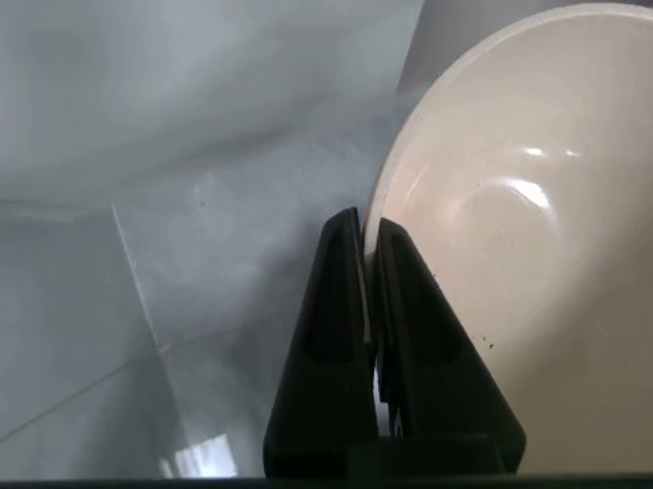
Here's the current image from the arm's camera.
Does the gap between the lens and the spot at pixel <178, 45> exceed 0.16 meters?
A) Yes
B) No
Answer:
A
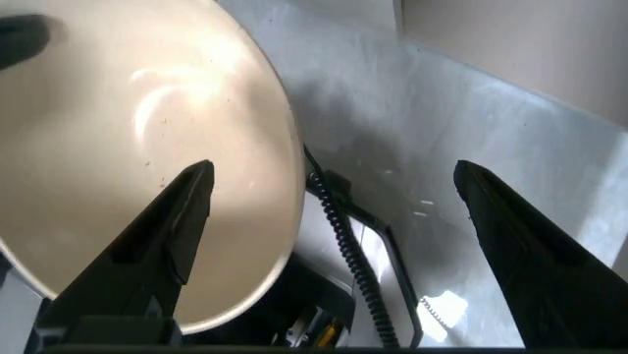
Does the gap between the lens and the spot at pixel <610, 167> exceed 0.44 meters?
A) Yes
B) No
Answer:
A
